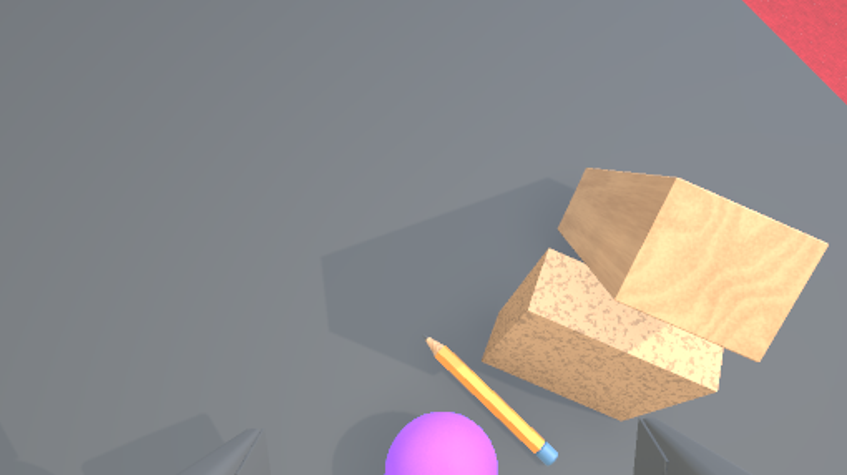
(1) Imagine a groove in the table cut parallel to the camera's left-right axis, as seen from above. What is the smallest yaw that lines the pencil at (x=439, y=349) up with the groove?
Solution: 44 deg
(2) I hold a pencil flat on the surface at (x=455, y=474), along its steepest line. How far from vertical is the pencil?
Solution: 81 deg
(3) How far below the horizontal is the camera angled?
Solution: 62 deg
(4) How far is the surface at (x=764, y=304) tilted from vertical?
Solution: 51 deg
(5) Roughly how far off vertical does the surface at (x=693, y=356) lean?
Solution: 90 deg
